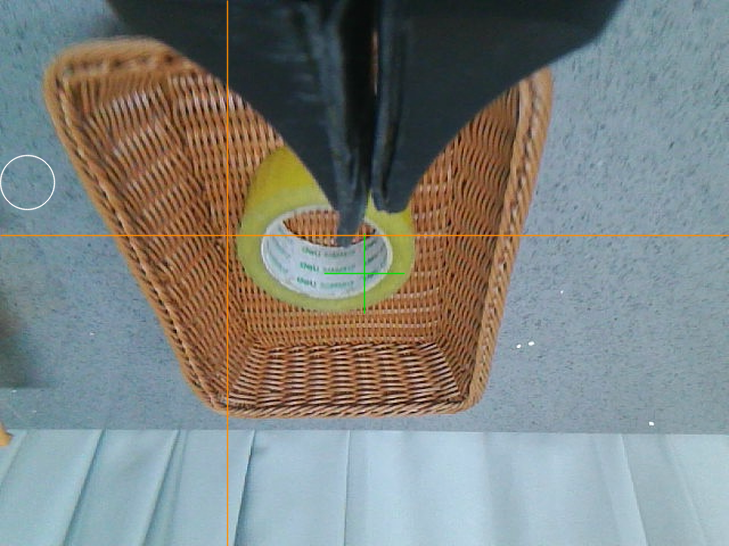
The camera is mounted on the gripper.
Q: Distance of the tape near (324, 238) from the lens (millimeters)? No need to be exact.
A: 402
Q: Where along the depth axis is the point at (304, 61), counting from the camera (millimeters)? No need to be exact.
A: 64
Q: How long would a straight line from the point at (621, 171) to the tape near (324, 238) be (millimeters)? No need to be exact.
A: 204
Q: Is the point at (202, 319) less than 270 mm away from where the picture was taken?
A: No
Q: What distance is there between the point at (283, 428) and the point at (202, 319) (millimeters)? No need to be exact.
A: 279
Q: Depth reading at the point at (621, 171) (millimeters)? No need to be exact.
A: 368
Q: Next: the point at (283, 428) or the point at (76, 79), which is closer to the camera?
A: point at (76, 79)
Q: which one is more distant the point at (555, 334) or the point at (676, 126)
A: point at (555, 334)
